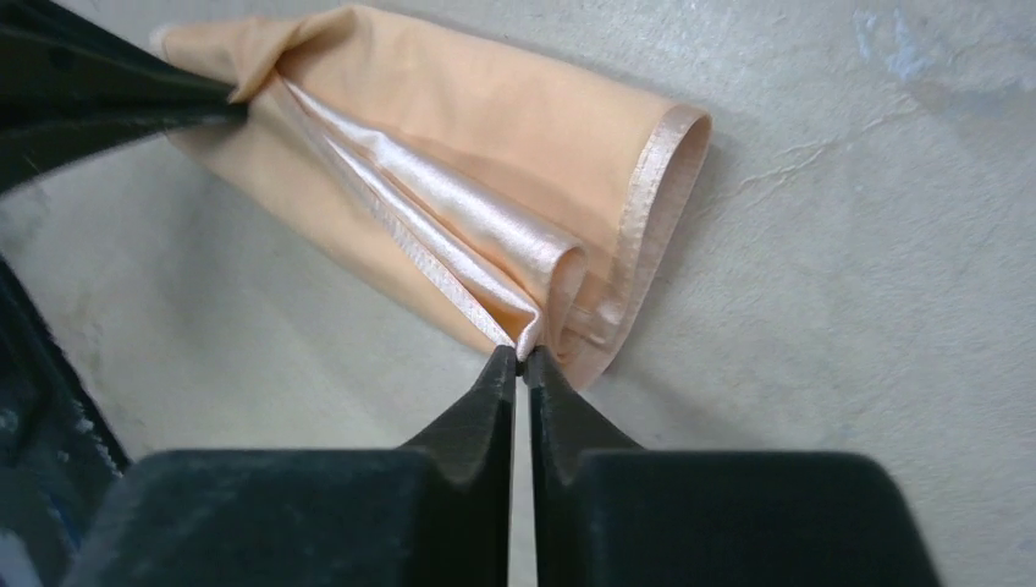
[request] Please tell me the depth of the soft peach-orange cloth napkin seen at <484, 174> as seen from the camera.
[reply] Around 7.4 inches.
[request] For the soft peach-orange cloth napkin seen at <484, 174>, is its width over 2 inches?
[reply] yes
